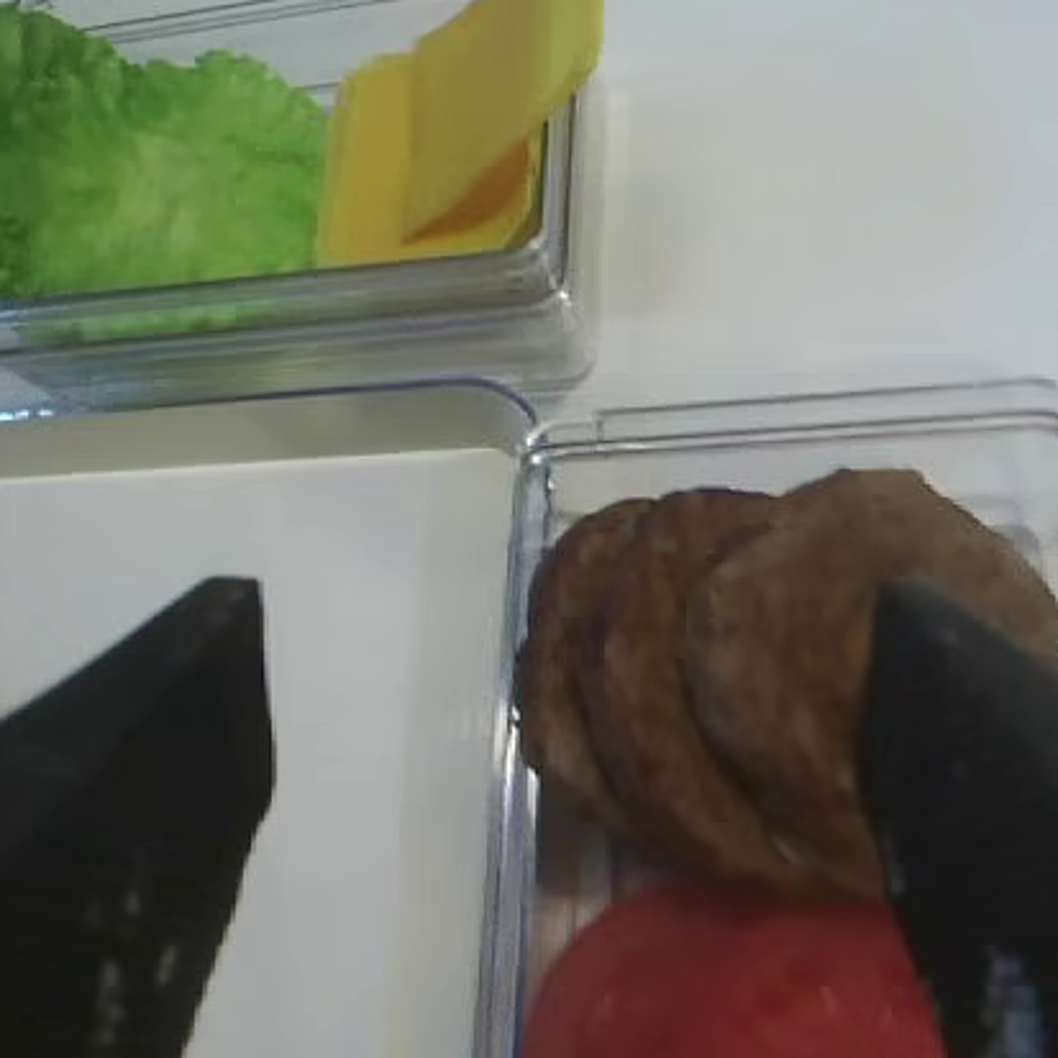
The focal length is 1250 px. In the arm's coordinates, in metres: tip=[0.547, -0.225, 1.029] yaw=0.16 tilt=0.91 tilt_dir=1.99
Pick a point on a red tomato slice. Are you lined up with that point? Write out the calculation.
Red tomato slice: pixel (618, 992)
Where the gripper would land if it went straight down: (800, 884)
Offset right in the image ~ -0.040 m
Offset up in the image ~ -0.018 m
Image right, in the arm's axes = (cos(yaw), sin(yaw)) = (cos(0.16), sin(0.16)) = (0.987, 0.159)
Image up, in the arm's axes = (-sin(yaw), cos(yaw)) = (-0.159, 0.987)
Move = offset right * image right + offset up * image up = -0.040 * (0.987, 0.159) + (-0.018) * (-0.159, 0.987) = (-0.037, -0.024) m
Target = tip + move = (0.547, -0.225) + (-0.037, -0.024) = (0.510, -0.249) m
Distance to move = sqrt((-0.037)**2 + (-0.024)**2) = 0.044 m
Lined up (within 0.02 m)? 0.044 >= 0.02, so no
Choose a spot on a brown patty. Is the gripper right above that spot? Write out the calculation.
Brown patty: pixel (777, 651)
Where the gripper would land if it went straight down: (800, 884)
Offset right in the image ~ 0.001 m
Offset up in the image ~ 0.044 m
Image right, in the arm's axes = (cos(yaw), sin(yaw)) = (cos(0.16), sin(0.16)) = (0.987, 0.159)
Image up, in the arm's axes = (-sin(yaw), cos(yaw)) = (-0.159, 0.987)
Move = offset right * image right + offset up * image up = 0.001 * (0.987, 0.159) + 0.044 * (-0.159, 0.987) = (-0.006, 0.044) m
Target = tip + move = (0.547, -0.225) + (-0.006, 0.044) = (0.541, -0.181) m
Distance to move = sqrt((-0.006)**2 + 0.044**2) = 0.044 m
Lined up (within 0.02 m)? 0.044 >= 0.02, so no
